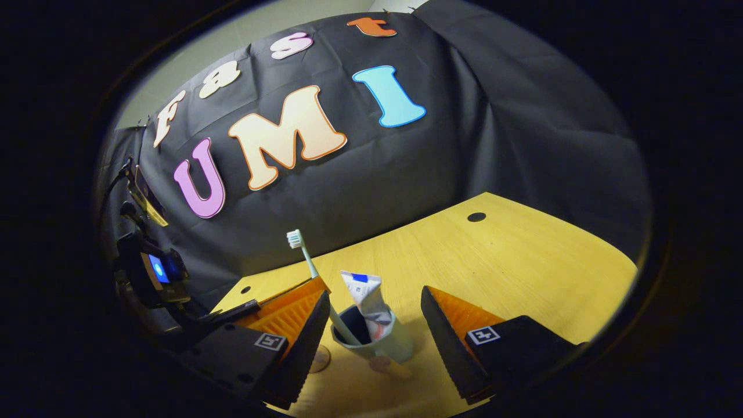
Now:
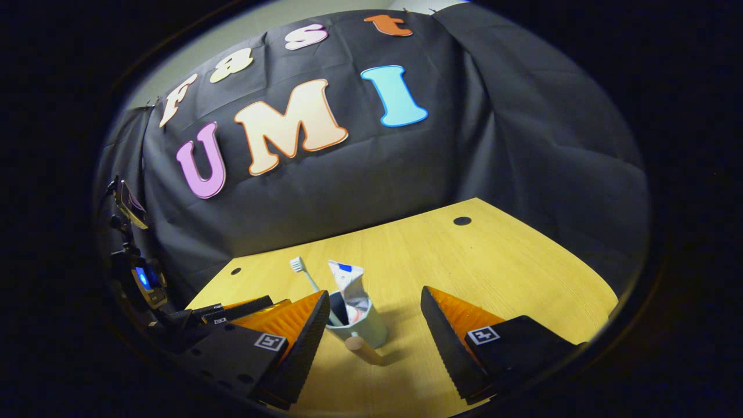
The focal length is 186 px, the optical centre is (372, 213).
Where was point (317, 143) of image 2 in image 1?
[316, 151]
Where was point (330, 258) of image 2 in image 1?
[342, 268]
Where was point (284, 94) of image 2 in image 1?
[277, 104]
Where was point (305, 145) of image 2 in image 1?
[304, 154]
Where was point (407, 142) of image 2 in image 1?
[409, 142]
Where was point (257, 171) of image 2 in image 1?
[257, 186]
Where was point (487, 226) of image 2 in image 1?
[504, 219]
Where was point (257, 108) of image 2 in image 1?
[250, 121]
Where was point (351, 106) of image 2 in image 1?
[347, 110]
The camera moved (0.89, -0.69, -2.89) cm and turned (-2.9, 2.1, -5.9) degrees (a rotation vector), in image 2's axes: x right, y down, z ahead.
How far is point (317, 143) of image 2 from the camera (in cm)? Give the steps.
In image 1: (316, 151)
Lens distortion: too large to triangulate
Depth by eye ≈ 52.4 cm
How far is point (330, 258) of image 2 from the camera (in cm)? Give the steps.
In image 1: (342, 268)
Lens distortion: too large to triangulate
Depth by eye ≈ 50.4 cm
